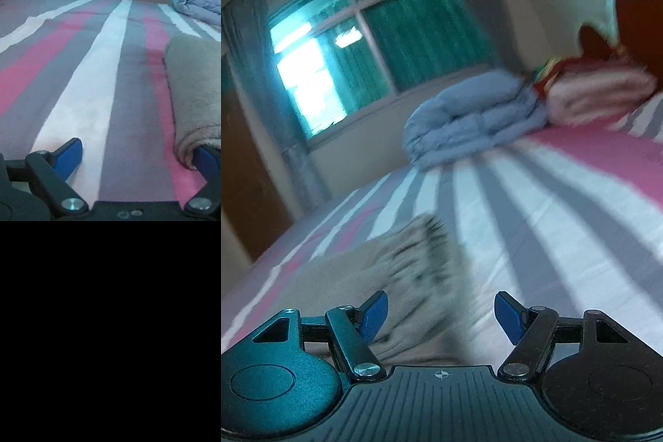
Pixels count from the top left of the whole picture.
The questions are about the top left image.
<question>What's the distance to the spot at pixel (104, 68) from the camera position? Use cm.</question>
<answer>About 28.6 cm</answer>
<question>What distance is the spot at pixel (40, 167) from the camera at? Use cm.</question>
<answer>About 8.9 cm</answer>
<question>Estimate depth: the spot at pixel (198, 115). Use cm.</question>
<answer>About 15.3 cm</answer>
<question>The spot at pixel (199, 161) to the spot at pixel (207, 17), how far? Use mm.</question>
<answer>About 831 mm</answer>
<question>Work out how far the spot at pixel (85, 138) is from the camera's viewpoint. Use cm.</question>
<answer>About 17.1 cm</answer>
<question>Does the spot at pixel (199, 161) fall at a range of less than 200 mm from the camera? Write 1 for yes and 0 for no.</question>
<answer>1</answer>
